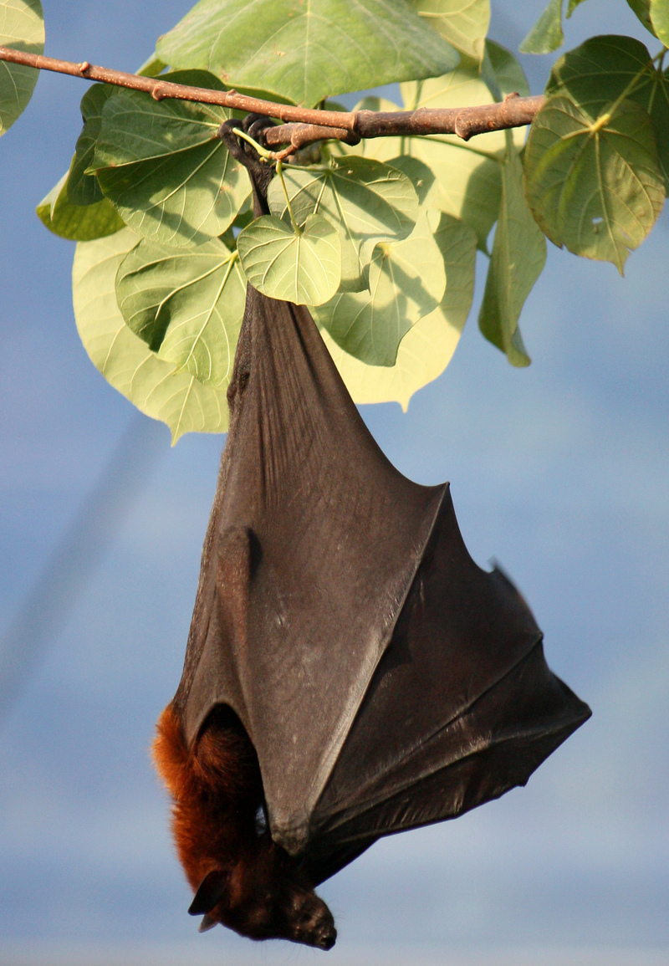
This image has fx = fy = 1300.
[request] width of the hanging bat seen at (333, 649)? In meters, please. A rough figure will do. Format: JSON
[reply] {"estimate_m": 0.16}
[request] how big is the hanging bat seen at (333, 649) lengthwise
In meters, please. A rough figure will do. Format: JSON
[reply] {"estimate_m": 0.38}
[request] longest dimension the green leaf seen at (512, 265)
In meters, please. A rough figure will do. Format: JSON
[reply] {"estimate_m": 0.10}
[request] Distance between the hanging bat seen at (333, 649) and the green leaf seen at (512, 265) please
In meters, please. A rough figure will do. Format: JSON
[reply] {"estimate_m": 0.19}
